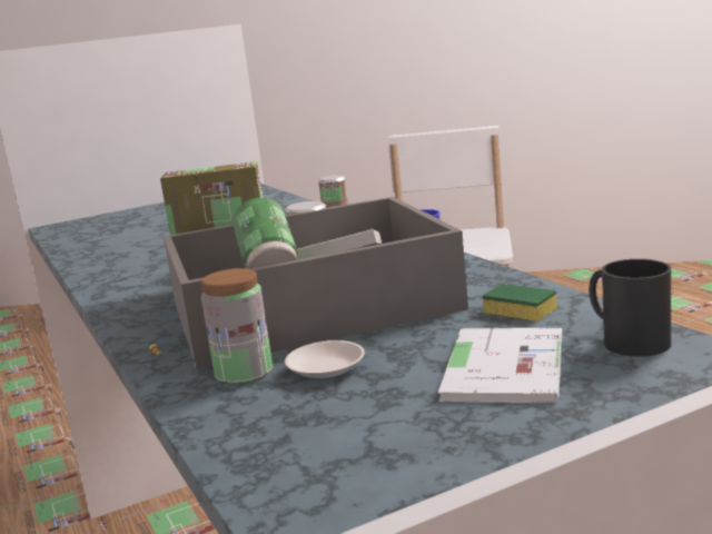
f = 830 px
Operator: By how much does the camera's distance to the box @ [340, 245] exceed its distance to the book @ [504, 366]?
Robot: about 0.213 m
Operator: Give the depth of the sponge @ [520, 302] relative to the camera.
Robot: about 1.153 m
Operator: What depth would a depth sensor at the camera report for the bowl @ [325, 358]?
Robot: about 1.094 m
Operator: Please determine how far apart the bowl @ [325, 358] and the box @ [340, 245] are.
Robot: about 0.188 m
